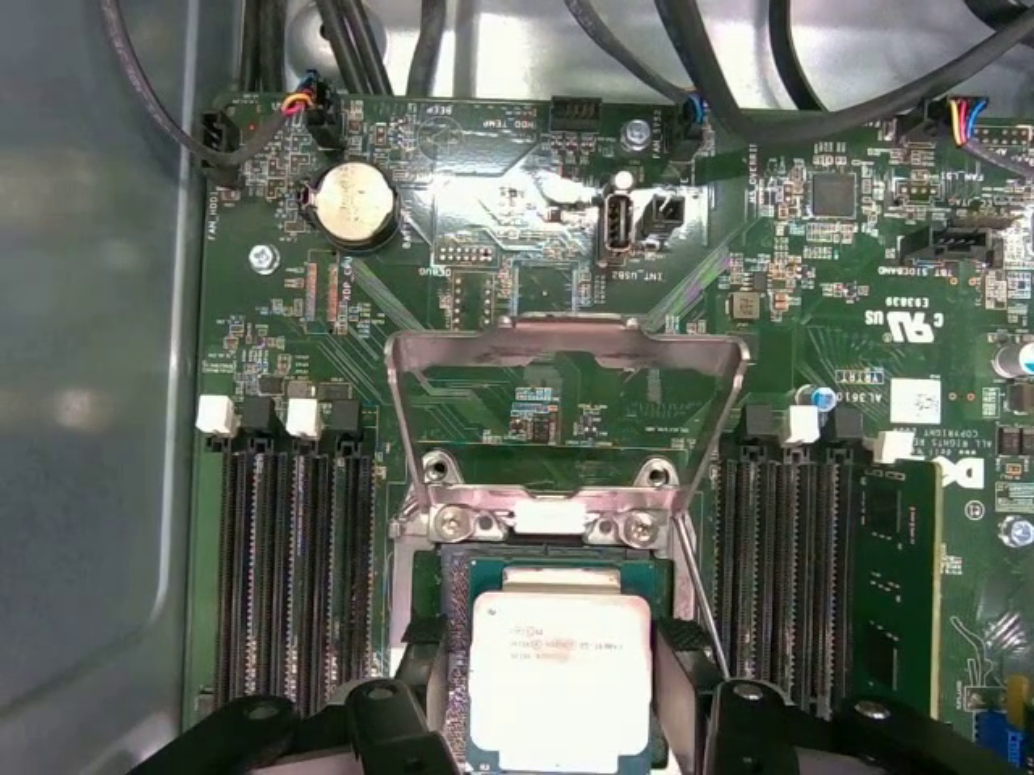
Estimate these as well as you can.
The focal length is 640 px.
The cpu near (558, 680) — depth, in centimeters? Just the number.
14.7
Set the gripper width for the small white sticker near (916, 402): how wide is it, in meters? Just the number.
0.014
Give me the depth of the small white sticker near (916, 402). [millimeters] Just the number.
165
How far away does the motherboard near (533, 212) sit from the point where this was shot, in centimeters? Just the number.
16.7
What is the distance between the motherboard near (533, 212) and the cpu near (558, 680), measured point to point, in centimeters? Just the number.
11.5
